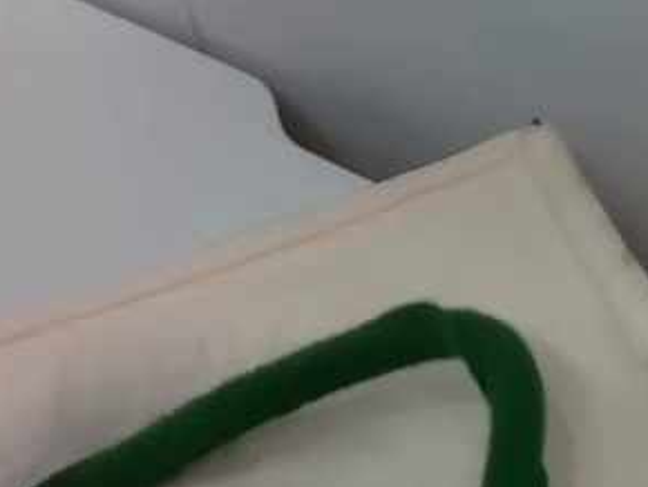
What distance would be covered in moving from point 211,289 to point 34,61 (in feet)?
0.80

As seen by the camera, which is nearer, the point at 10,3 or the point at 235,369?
the point at 235,369

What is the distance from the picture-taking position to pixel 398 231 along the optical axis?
42.6cm

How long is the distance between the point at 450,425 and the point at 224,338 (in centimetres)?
8.1

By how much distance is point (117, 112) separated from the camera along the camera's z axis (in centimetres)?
58.5

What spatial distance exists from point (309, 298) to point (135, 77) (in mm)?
220

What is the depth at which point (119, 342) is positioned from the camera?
43.1 cm

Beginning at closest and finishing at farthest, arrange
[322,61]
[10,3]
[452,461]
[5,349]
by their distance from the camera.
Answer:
[452,461], [5,349], [322,61], [10,3]

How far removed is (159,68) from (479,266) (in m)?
0.25

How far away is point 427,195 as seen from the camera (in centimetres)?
43.4

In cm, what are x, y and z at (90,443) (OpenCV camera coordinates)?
(-6.7, 5.8, 40.5)

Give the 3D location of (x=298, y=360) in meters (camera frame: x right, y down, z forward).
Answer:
(-0.007, 0.034, 0.393)

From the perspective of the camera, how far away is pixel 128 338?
43.2cm

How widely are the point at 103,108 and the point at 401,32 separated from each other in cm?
15.4

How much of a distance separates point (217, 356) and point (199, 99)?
7.45 inches

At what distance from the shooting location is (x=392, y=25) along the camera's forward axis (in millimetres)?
498

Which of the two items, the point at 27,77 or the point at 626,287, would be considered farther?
the point at 27,77

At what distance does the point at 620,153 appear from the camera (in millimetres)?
441

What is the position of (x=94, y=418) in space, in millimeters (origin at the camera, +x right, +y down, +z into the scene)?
(-67, 52, 411)

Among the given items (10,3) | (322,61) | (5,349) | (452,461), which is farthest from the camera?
(10,3)

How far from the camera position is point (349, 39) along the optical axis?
52.2cm

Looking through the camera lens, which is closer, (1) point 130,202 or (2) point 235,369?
(2) point 235,369

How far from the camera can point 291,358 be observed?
39.5cm
